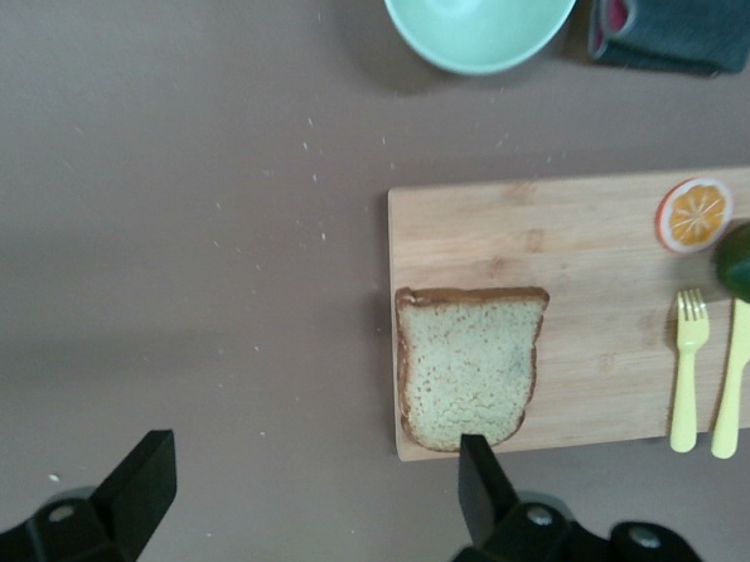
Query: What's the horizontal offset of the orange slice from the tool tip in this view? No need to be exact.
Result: 0.27m right, approximately.
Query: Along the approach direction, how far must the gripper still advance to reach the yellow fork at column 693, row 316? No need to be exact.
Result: Roughly 0.22m ahead of the tips.
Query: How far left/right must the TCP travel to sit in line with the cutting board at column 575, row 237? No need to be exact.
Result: Looks like 0.18m right.
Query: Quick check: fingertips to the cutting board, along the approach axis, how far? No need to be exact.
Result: About 0.21m.
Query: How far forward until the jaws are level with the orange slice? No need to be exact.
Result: About 0.21m along the axis.
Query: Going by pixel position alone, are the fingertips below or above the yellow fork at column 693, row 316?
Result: In the picture, the fingertips are below the yellow fork at column 693, row 316.
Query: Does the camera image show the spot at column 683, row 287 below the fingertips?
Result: No.
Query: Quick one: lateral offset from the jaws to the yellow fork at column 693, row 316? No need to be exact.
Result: 0.29m right.
